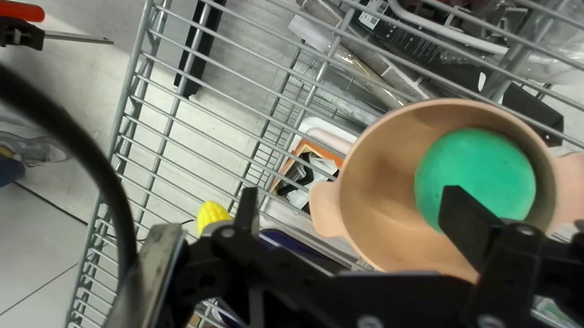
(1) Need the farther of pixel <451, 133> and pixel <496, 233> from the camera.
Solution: Looks like pixel <451, 133>.
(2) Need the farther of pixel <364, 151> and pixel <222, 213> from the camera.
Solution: Looks like pixel <222, 213>.
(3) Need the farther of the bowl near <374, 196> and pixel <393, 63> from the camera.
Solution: Looks like pixel <393, 63>.
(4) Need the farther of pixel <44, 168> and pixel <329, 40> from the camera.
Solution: Looks like pixel <44, 168>.
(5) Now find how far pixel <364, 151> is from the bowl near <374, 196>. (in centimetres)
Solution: Roughly 4.4 cm in a straight line.
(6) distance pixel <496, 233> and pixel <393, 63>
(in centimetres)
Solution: Roughly 65.6 cm.
